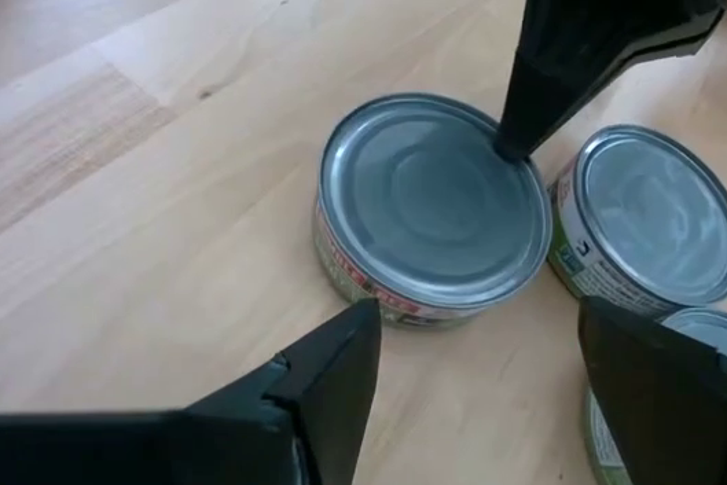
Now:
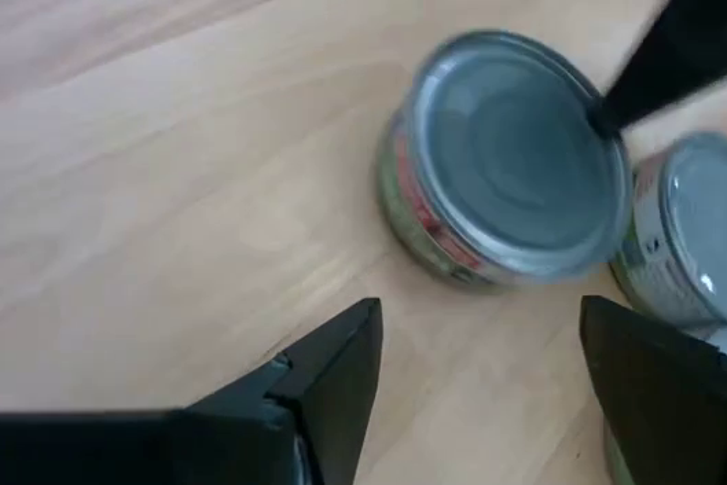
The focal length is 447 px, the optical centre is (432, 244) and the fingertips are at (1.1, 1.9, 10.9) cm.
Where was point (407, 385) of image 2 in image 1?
[369, 442]
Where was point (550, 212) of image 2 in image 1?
[476, 243]
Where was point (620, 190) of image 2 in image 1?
[539, 204]
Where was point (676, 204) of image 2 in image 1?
[596, 201]
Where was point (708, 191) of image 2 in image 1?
[628, 180]
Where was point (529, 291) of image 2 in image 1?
[478, 320]
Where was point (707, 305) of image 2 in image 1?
[655, 295]
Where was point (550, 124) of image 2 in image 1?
[459, 163]
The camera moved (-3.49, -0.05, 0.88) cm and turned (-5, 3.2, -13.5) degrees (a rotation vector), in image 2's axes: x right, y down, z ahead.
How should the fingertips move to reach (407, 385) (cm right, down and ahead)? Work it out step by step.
Match in image 1: (369, 442)
Lens distortion: small
Without the rotation = (369, 442) rotated by (5, -3.2, 13.5) degrees = (307, 377)
Parallax in x = 307 − 407 = -100 px
Pixels from centre = 307 − 432 = -125 px
Depth = (focal length × move right − pixels from centre × move ahead) / parallax = (447 × (-3.49) − (-125) × 0.88) / (-100) = (-1560.03 − (-110)) / (-100) = -1450.03 / (-100) = 14.5 cm
Right of the camera = (x − centre x) × depth / focal length = (407 − 432) × 14.5 / 447 = -0.8 cm
Down from the camera = (y − centre y) × depth / focal length = (385 − 244) × 14.5 / 447 = 4.6 cm
From the fingertips = (right, down, depth) − fingertips = (-0.8, 4.6, 14.5) − (1.1, 1.9, 10.9) = (-1.9, 2.7, 3.6) cm
Is that point where the fingertips would close? no
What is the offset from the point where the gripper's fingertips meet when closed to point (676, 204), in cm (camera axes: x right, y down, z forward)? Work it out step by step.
Match in image 1: (596, 201)
Lens distortion: small
Without the rotation = (596, 201) rotated by (5, -3.2, 13.5) degrees = (580, 199)
Parallax in x = 580 − 676 = -96 px
Pixels from centre = 580 − 432 = 148 px
Depth = (focal length × move right − pixels from centre × move ahead) / parallax = (447 × (-3.49) − 148 × 0.88) / (-96) = (-1560.03 − 130.24) / (-96) = -1690.27 / (-96) = 17.6 cm
Right of the camera = (x − centre x) × depth / focal length = (676 − 432) × 17.6 / 447 = 9.6 cm
Down from the camera = (y − centre y) × depth / focal length = (204 − 244) × 17.6 / 447 = -1.6 cm
From the fingertips = (right, down, depth) − fingertips = (9.6, -1.6, 17.6) − (1.1, 1.9, 10.9) = (8.5, -3.5, 6.7) cm
Is that point where the fingertips would close? no
